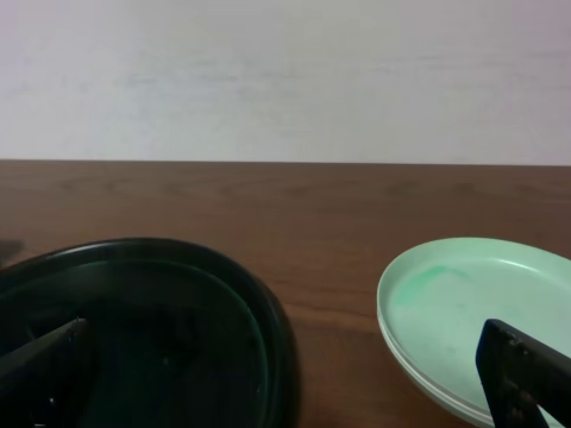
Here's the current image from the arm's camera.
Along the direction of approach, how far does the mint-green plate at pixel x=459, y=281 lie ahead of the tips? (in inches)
8.3

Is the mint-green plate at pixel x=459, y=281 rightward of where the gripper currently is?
yes

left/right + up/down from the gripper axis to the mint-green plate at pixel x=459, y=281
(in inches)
right 6.1, down 4.9

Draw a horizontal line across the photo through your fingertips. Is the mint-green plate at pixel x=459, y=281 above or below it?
above

